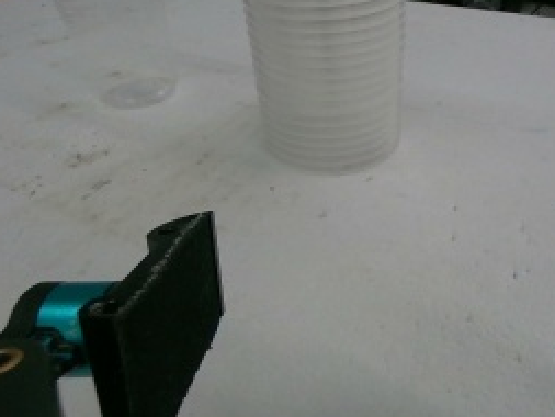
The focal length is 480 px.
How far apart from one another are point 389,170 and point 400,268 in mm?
65

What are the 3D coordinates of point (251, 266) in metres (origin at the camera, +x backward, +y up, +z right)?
(-0.180, -0.022, -0.009)

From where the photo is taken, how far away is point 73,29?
28.7 centimetres

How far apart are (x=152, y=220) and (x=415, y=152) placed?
12.5 cm

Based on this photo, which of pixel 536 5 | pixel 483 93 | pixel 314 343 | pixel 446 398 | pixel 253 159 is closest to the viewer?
pixel 446 398

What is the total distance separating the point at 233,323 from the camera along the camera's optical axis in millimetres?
159

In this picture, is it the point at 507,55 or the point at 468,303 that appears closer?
the point at 468,303

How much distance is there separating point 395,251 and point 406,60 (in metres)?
0.192

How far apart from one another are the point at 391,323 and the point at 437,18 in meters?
0.319

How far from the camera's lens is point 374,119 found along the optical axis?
212 mm

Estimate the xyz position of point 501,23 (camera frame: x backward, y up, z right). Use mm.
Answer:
(-362, 149, 179)

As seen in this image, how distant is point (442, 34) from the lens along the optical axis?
1.163 feet

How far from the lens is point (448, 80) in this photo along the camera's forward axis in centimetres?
28.8

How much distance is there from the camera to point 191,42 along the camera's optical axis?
0.394m

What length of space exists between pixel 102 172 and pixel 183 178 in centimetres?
4.3

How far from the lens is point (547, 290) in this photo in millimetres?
150

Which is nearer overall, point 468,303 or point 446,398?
point 446,398

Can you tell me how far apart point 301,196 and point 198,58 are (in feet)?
0.651

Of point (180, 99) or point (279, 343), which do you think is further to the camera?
point (180, 99)

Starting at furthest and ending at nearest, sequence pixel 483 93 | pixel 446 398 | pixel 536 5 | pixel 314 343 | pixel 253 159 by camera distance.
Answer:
pixel 536 5 → pixel 483 93 → pixel 253 159 → pixel 314 343 → pixel 446 398

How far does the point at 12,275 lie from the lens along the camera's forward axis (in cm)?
19.5

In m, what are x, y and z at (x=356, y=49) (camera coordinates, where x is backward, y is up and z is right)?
(-0.193, 0.065, 0.033)

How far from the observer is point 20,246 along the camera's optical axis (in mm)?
208
